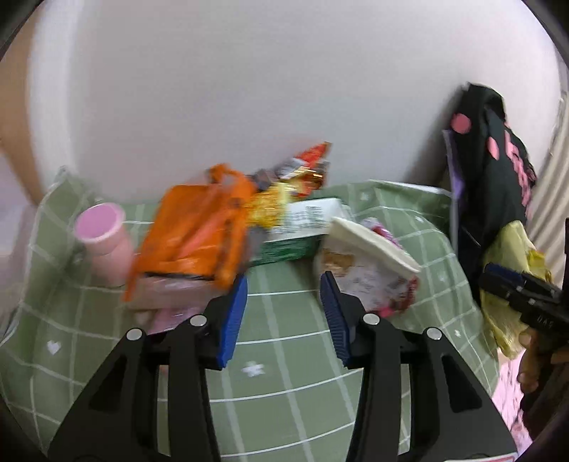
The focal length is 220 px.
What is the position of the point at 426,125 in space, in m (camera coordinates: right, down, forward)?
(0.239, -0.171, 0.276)

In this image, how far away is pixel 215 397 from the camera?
12.2 centimetres

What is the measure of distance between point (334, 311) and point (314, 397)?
4.48 inches

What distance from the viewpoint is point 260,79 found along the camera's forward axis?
0.630 ft

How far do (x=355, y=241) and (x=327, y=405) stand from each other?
154 mm

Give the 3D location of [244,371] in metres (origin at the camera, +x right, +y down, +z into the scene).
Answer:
(-0.029, 0.114, 0.146)

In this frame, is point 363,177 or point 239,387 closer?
point 239,387

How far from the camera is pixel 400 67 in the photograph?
0.203 metres

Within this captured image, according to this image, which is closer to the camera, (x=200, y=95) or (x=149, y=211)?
(x=200, y=95)

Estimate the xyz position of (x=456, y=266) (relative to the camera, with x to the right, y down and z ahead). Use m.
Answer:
(0.268, 0.058, 0.256)

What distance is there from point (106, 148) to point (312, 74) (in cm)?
25.2

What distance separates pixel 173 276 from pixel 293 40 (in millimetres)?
250

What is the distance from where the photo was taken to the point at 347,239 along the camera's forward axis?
204 millimetres

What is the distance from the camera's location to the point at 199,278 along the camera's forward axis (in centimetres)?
14.0

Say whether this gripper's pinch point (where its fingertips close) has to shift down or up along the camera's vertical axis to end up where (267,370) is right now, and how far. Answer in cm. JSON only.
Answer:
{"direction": "down", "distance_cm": 8.1}

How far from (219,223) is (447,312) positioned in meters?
0.326

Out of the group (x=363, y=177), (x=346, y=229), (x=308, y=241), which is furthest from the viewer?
(x=363, y=177)

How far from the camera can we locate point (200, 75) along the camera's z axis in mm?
171

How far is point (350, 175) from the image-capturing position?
1.023 feet

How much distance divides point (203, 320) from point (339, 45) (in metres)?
0.280

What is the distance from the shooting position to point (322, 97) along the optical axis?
0.724ft

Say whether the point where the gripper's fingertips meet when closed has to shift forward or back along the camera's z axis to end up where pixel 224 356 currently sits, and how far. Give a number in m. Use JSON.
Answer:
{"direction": "back", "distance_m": 0.064}

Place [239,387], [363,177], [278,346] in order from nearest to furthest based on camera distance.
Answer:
[239,387] < [278,346] < [363,177]

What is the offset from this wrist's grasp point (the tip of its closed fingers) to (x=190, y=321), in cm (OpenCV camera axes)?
(-3.5, 0.2, -5.6)

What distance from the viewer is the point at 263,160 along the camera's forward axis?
10.23 inches

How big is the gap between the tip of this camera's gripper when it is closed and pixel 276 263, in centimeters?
11.0

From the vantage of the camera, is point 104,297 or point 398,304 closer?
point 104,297
